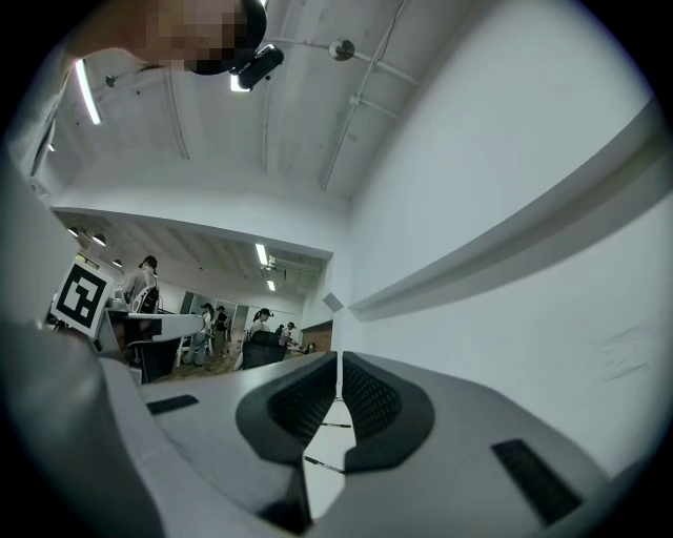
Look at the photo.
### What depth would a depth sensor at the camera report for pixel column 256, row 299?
around 5.29 m

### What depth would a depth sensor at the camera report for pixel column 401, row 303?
around 1.04 m

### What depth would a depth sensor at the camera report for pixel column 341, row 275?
around 1.70 m

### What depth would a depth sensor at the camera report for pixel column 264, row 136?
around 1.50 m

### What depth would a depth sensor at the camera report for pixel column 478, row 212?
around 0.45 m

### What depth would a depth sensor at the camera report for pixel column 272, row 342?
around 1.78 m

